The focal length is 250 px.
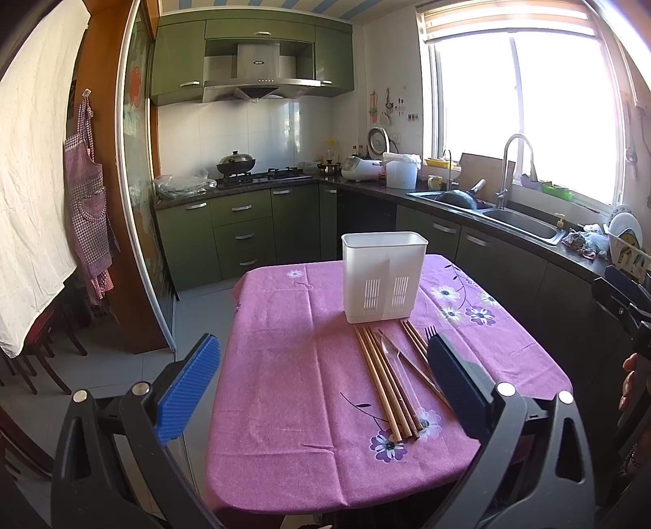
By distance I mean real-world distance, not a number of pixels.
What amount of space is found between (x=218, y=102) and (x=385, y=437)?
245.2cm

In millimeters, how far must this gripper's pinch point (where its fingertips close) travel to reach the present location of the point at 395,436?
230

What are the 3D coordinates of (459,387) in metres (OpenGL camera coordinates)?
(0.052, -0.045, -0.076)

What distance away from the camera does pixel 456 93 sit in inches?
50.45

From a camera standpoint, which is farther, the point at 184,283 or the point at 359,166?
the point at 184,283

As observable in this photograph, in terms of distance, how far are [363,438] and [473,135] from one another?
5.925 ft

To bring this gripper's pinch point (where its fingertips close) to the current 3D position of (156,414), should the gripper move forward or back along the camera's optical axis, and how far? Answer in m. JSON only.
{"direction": "back", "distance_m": 0.071}

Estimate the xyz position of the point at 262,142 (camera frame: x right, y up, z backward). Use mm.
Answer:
(-566, 1164, -2083)

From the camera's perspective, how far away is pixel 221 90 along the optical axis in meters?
1.470

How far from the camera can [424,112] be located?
1.450 m

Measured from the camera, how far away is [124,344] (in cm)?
125.6

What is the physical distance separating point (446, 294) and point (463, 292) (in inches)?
2.07

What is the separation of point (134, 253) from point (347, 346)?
1145 mm

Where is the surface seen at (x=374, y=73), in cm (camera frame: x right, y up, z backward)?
(45.2, 169.8, -167.9)

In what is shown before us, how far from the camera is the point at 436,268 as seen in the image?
2.146 ft

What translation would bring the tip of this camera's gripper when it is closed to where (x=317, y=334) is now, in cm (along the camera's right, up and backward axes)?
(-0.9, -8.5, -30.8)

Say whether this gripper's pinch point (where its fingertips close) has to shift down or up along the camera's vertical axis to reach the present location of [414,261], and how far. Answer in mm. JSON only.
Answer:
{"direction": "up", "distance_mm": 44}

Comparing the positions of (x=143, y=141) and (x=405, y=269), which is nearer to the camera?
(x=405, y=269)

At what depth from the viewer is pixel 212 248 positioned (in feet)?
5.726

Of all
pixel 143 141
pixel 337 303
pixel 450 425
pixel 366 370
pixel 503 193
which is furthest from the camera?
pixel 143 141

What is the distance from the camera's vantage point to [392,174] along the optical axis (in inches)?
55.80

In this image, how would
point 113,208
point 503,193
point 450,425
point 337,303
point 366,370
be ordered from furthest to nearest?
point 503,193, point 113,208, point 337,303, point 366,370, point 450,425

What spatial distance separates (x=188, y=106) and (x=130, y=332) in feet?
6.085

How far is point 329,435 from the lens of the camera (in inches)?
10.26

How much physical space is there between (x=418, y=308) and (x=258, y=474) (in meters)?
0.425

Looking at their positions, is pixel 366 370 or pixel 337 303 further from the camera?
pixel 337 303

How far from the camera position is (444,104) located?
140.8 cm
